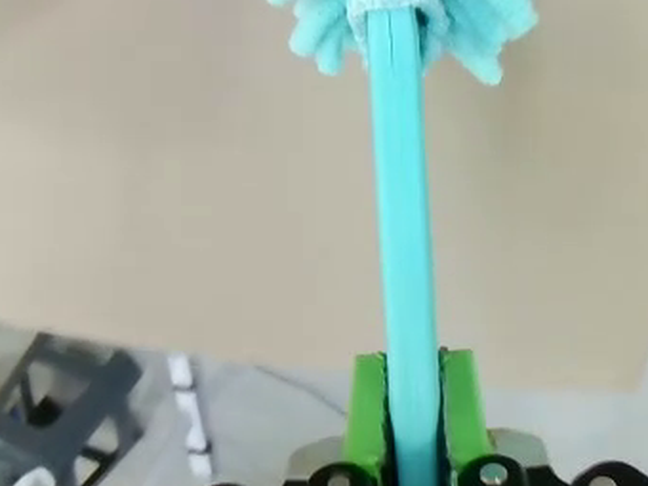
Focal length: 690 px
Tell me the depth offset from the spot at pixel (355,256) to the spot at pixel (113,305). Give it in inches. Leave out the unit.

3.0

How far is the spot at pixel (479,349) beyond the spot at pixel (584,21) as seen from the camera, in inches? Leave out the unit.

4.8

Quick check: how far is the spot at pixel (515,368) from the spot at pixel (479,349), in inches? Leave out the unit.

1.3

